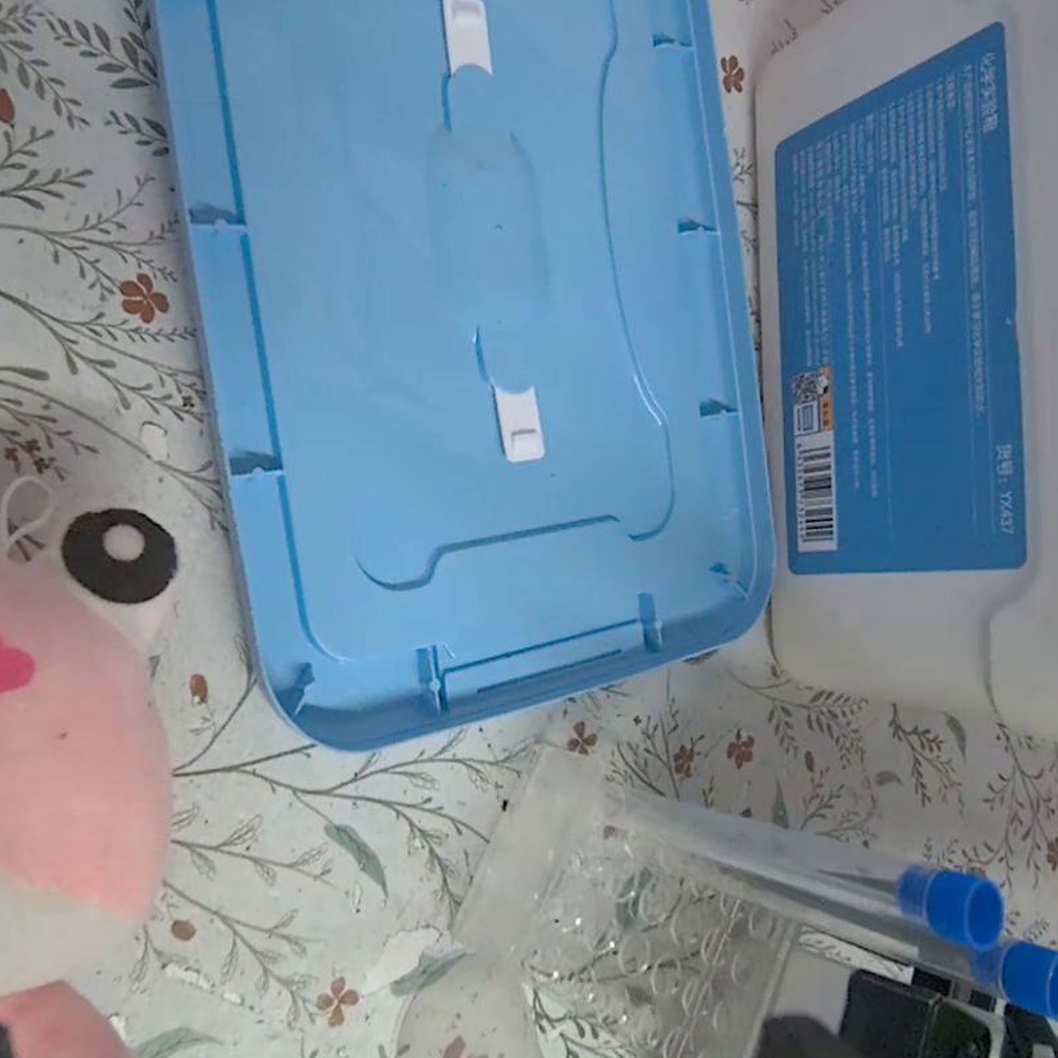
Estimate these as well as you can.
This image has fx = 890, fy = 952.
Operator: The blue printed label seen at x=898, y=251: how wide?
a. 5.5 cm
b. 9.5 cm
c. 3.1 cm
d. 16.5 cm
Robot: b
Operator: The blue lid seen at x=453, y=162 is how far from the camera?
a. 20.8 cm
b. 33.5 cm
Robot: b
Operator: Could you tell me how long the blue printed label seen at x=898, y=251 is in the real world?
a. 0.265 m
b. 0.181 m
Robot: b
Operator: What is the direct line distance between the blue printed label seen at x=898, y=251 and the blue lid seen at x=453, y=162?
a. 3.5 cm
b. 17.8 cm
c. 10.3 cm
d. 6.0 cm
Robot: b
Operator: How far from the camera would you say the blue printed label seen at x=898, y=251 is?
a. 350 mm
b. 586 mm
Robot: a
